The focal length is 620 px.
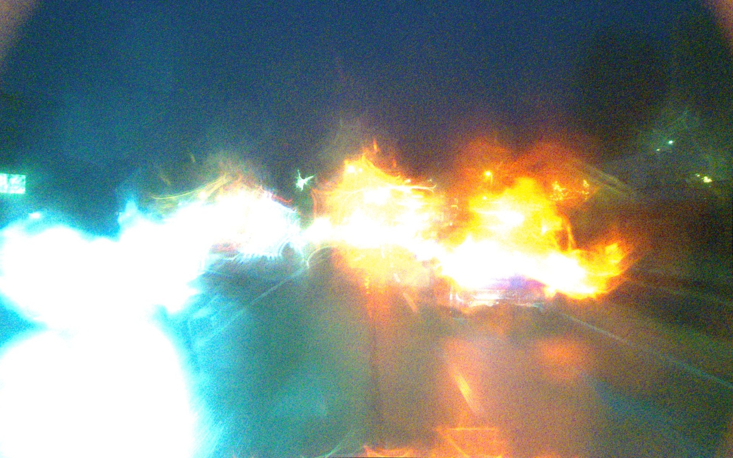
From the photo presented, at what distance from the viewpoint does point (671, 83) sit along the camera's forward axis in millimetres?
11607

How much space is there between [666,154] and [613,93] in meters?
1.48

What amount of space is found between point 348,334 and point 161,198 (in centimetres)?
6384

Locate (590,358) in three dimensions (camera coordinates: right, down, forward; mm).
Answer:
(2582, 1502, 7309)

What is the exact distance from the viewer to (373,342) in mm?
7991

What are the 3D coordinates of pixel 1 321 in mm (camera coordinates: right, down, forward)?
(-5689, 1406, 9454)

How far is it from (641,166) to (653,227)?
518 inches

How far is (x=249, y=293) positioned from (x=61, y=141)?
13989 mm

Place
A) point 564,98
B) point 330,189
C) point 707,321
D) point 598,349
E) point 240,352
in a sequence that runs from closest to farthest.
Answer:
point 240,352 < point 598,349 < point 707,321 < point 564,98 < point 330,189

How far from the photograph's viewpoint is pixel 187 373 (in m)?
6.50

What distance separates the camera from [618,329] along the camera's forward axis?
9367 mm

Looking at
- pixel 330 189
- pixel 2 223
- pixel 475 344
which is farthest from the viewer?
pixel 330 189

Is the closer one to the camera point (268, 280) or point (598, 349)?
point (598, 349)

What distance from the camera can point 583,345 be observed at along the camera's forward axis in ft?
26.0

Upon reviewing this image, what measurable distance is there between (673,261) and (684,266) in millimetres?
532

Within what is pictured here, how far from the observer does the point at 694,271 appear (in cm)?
2153

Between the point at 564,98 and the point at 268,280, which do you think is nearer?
the point at 268,280

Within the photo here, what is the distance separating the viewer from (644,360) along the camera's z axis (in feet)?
23.7

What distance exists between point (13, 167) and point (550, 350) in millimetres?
51696

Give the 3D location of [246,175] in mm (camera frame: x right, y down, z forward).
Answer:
(-12953, -4857, 63586)

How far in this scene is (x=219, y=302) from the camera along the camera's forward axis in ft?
38.9

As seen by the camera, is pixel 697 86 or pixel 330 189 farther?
pixel 330 189

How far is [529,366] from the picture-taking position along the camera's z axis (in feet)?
22.6
